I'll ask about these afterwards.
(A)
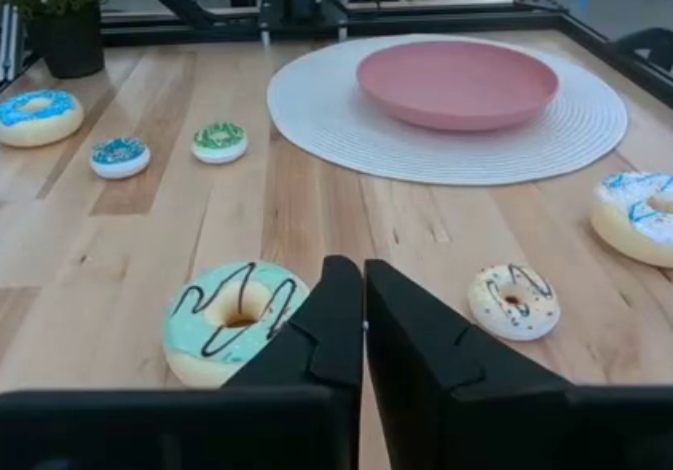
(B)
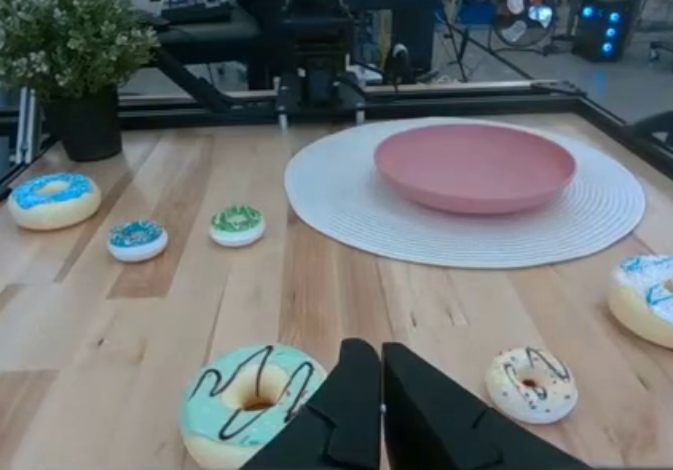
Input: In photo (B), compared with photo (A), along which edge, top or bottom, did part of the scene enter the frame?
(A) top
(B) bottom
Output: (A)
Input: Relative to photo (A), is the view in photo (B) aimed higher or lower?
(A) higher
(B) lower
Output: (A)
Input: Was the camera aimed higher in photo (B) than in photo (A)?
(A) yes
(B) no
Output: (A)
